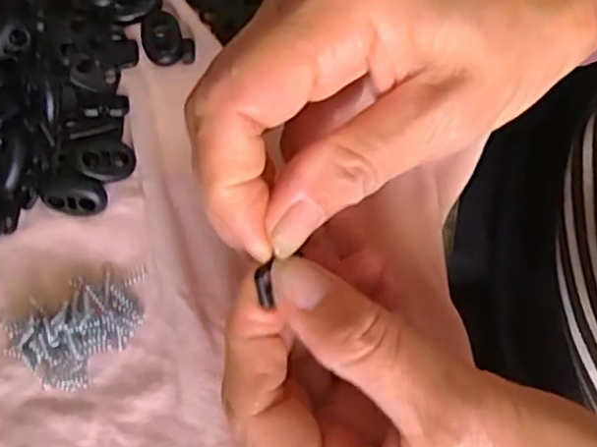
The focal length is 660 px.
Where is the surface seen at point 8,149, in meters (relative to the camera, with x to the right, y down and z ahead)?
(-0.098, -0.025, 0.223)

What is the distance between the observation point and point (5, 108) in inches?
8.79

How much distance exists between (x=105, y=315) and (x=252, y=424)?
0.07 meters

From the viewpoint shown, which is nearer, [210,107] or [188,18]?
[210,107]

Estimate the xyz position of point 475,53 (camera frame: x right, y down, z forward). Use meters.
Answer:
(0.044, -0.043, 0.164)

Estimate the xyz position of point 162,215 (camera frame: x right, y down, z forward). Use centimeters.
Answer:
(-4.7, -0.3, 22.8)

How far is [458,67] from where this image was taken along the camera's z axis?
166 mm

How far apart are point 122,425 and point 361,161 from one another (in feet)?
0.39

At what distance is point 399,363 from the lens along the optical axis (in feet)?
0.54

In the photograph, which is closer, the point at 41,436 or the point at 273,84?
the point at 273,84

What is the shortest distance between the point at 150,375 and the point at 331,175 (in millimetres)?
97

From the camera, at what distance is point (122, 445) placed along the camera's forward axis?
0.21 metres

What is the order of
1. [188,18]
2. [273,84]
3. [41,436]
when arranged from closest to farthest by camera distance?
[273,84] → [41,436] → [188,18]

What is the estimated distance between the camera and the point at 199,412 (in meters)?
0.21

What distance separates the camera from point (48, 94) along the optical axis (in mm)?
226

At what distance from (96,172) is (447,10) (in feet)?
0.42

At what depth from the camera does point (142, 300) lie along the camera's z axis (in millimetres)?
225

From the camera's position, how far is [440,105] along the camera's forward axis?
0.17 meters

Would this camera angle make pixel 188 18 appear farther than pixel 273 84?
Yes

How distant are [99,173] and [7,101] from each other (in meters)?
0.04

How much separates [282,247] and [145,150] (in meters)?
0.09

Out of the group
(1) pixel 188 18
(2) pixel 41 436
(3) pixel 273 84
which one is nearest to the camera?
(3) pixel 273 84

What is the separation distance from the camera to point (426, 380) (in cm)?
16.2
